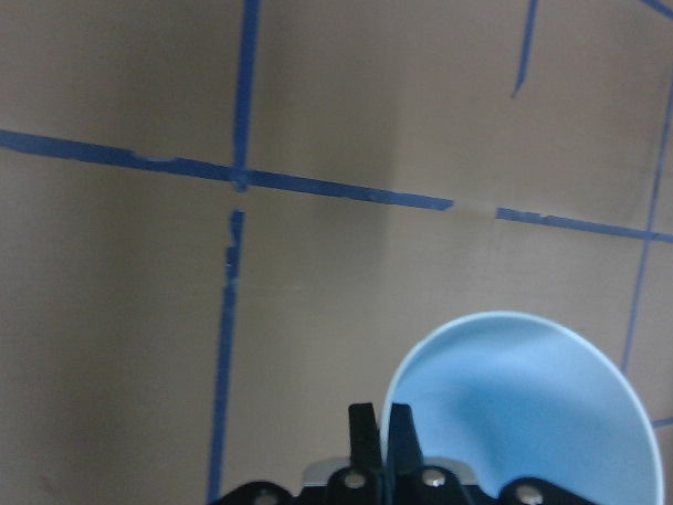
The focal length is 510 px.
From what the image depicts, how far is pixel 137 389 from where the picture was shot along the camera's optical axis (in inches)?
12.62

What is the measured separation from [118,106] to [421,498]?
0.867ft

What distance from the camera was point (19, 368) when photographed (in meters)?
0.285

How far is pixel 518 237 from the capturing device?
0.473 meters

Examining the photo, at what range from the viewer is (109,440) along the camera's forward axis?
0.317m

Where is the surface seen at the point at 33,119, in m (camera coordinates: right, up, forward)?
(-0.158, 0.069, 0.268)

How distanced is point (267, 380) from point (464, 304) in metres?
0.189

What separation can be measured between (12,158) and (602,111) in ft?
1.646

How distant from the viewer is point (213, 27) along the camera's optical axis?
305mm

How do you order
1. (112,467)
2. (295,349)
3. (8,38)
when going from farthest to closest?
(295,349), (112,467), (8,38)

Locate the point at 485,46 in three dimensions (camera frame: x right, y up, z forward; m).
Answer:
(0.121, 0.166, 0.414)

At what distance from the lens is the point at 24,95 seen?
26.4cm

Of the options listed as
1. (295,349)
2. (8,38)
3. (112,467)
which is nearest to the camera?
(8,38)

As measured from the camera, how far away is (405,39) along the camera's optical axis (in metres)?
0.374

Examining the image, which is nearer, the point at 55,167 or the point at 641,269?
the point at 55,167

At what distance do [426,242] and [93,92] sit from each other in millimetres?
260

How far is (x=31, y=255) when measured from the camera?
0.915 ft

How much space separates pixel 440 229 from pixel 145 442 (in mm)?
269

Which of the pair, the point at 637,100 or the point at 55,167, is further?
the point at 637,100

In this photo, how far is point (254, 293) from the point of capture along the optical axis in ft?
1.145

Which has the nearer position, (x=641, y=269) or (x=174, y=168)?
(x=174, y=168)

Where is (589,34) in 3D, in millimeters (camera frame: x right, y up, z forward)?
(236, 203, 475)

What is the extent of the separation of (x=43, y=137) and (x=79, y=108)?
0.024 metres
